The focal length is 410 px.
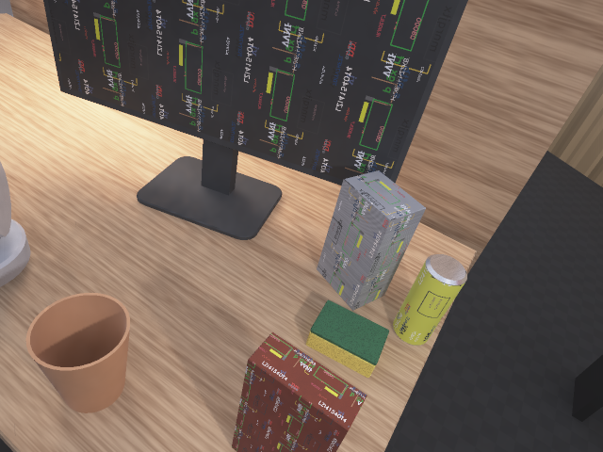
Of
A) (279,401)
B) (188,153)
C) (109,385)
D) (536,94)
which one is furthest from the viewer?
(188,153)

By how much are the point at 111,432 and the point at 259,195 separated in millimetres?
447

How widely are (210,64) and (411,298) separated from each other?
1.423 ft

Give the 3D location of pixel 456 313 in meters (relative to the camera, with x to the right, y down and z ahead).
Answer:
(0.669, 0.376, 1.778)

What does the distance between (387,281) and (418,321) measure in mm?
85

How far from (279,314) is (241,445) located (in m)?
0.19

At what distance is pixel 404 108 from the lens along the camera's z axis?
549 mm

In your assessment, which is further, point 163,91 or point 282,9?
point 163,91

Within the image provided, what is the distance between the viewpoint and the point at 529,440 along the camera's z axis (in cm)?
139.0

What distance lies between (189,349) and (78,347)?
122mm

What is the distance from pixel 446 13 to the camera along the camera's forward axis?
47.3cm

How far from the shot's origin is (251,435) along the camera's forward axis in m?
0.39

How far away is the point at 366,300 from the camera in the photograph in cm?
60.9

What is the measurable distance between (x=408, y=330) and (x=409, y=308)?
0.117 ft

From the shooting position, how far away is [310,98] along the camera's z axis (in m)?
0.58

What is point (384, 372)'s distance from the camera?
21.00 inches

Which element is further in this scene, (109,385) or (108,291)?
(108,291)

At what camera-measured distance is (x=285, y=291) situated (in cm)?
60.7

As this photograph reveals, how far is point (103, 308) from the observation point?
0.43 metres

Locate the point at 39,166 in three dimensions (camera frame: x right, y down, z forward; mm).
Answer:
(-459, -105, 721)

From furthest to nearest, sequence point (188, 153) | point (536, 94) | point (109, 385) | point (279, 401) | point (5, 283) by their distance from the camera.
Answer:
point (188, 153)
point (536, 94)
point (5, 283)
point (109, 385)
point (279, 401)

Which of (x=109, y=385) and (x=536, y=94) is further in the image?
(x=536, y=94)

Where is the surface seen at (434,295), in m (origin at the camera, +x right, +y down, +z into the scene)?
(0.164, 0.085, 0.507)
